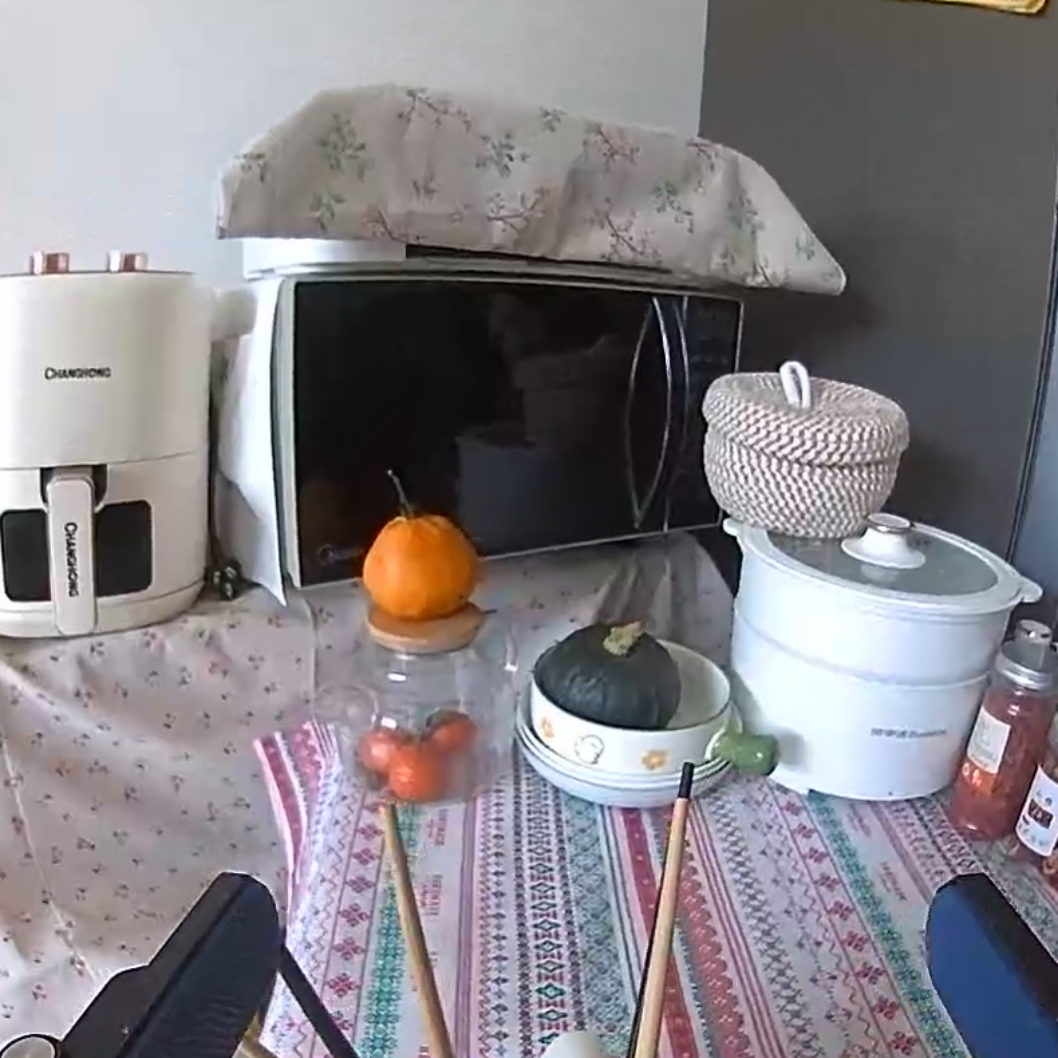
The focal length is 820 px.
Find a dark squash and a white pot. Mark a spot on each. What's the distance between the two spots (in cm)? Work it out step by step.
Dark squash: at (606, 674), depth: about 58.6 cm
White pot: at (867, 644), depth: about 55.9 cm
Gap in the image plane: about 18.5 cm
Depth gap = 58.6 - 55.9 = 2.7 cm
Straight-line distance = sqrt(gap in the image plane^2 + depth gap^2) = sqrt(18.5^2 + 2.7^2) = 18.7 cm
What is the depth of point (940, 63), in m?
0.677
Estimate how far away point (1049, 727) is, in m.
0.541
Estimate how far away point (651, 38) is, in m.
0.908
